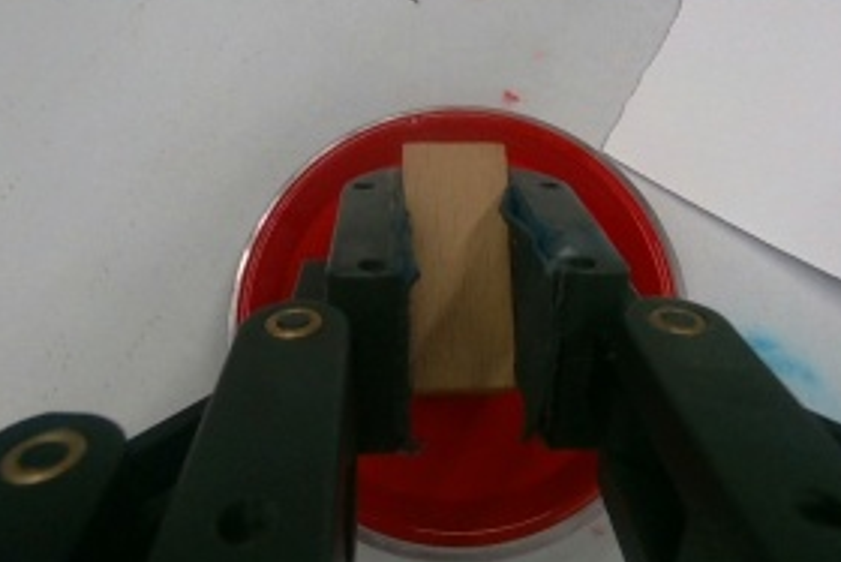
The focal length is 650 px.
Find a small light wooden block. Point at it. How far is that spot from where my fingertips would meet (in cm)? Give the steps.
Where the fingertips would meet: pixel (446, 239), depth ≈ 10.8 cm
Small light wooden block: pixel (455, 169), depth ≈ 10.4 cm
Ahead = object depth - fingertip depth = 10.4 - 10.8 = -0.4 cm
Right of the fingertips ≈ 0.1 cm
Down from the fingertips ≈ -1.1 cm
Distance = √(ahead² + right² + down²) = √((-0.4)² + 0.1² + (-1.1)²) = 1.2 cm
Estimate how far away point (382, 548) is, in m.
0.118
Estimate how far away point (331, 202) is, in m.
0.122
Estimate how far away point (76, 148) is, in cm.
14.3
